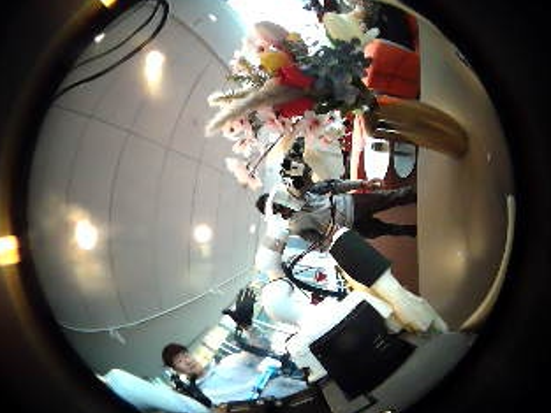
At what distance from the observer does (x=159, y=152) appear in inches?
46.01

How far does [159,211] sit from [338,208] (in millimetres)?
1891

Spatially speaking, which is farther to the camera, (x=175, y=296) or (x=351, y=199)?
(x=175, y=296)

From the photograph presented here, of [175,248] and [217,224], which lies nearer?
[175,248]

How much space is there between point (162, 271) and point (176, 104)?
7.436ft

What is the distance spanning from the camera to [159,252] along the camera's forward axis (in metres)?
1.250

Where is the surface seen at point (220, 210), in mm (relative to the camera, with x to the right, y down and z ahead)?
(-1013, 68, 2356)

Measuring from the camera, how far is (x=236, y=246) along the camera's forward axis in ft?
9.520

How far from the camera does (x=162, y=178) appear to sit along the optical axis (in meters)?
1.266

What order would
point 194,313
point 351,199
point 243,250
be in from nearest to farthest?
1. point 351,199
2. point 194,313
3. point 243,250

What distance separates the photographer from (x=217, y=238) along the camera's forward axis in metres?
2.298

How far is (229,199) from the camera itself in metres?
2.579

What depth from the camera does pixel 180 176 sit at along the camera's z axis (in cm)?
150.6

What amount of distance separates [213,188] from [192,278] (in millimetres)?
1539

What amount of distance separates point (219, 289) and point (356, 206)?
282.7 centimetres

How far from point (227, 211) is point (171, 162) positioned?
1.417 meters

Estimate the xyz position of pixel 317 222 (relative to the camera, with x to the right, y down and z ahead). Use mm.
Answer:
(332, 125, 1019)

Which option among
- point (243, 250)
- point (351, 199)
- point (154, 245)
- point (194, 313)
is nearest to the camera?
point (351, 199)

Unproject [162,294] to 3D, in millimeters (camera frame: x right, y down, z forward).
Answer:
(-1509, 1208, 1208)

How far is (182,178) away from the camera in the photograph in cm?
153.7

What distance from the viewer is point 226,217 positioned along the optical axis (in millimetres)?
2513

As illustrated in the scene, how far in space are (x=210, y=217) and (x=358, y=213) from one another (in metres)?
2.106

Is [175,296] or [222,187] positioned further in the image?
[222,187]
